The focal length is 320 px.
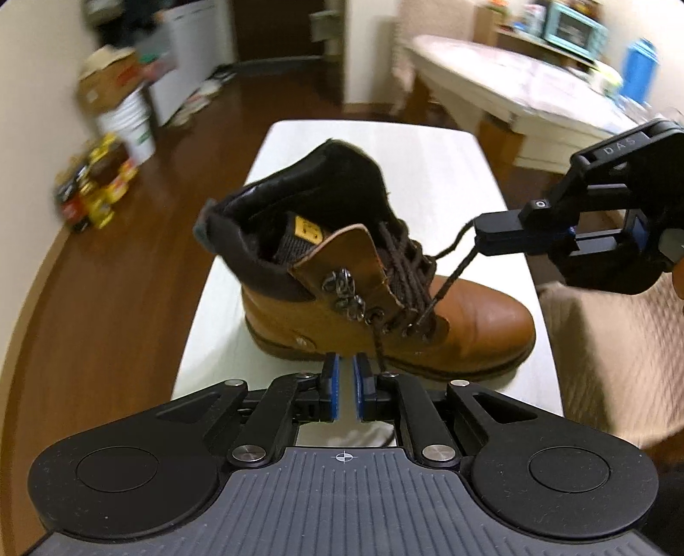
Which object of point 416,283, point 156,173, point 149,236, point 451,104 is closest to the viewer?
point 416,283

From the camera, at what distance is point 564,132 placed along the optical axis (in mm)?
554

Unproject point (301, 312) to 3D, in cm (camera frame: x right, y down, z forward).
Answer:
(-2.3, 2.0, 18.4)

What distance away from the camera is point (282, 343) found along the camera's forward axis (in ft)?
0.837

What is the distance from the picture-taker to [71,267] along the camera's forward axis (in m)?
1.194

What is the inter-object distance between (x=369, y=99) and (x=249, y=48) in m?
1.785

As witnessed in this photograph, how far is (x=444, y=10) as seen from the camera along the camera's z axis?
1.227 metres

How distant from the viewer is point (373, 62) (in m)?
1.700

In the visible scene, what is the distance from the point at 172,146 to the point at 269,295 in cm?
210.6

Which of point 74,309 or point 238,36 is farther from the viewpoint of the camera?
point 238,36

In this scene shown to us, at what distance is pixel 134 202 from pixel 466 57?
1665 mm

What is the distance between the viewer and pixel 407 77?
134.9cm

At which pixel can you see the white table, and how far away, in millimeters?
(429,161), 509 millimeters

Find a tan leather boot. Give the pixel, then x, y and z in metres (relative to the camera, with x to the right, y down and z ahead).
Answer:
(472, 317), at (0.109, 0.033, 0.254)

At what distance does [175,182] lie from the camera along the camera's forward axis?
153.9 centimetres

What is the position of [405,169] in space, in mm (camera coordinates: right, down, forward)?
(101, -174, 494)

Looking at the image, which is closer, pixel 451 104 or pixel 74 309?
pixel 451 104

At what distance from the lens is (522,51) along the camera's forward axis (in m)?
1.427

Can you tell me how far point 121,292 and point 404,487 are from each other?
1413mm
